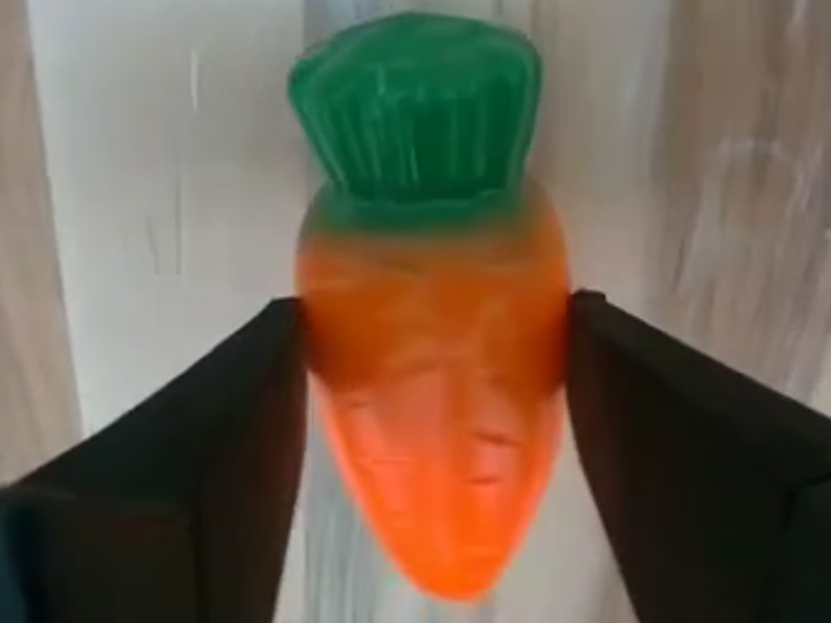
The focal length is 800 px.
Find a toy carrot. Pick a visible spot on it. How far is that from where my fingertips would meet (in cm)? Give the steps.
Where the fingertips would meet: pixel (431, 333), depth: about 11.0 cm
Toy carrot: pixel (430, 251), depth: about 10.1 cm
Ahead = object depth - fingertip depth = 10.1 - 11.0 = -0.9 cm
Right of the fingertips: about -0.1 cm
Down from the fingertips: about -1.2 cm
Distance = sqrt(ahead^2 + right^2 + down^2) = sqrt((-0.9)^2 + (-0.1)^2 + (-1.2)^2) = 1.5 cm
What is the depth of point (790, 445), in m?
0.064
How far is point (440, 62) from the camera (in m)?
0.102
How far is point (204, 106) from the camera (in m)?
0.127
